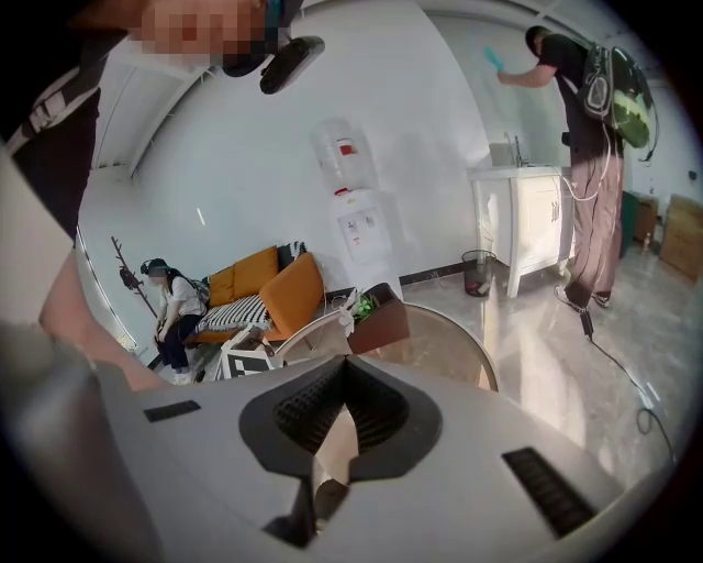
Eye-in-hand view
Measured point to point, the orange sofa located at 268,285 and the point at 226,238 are 106.5 centimeters apart.
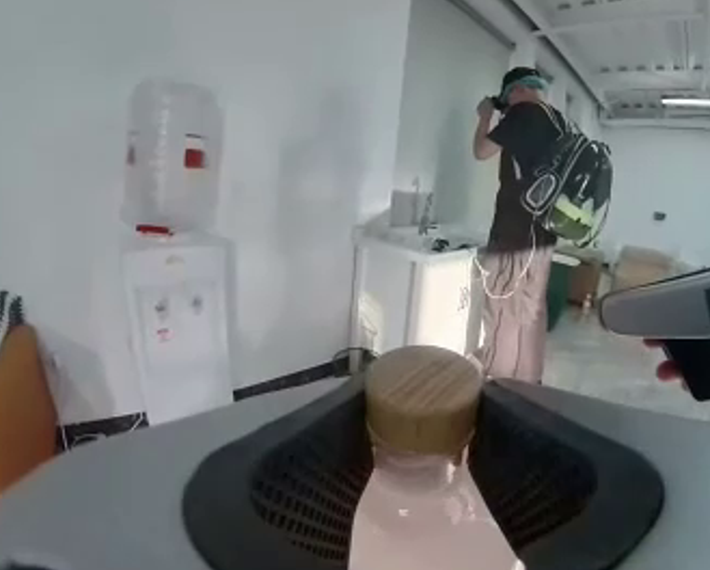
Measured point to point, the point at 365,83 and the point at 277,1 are 57.8 centimeters apart.
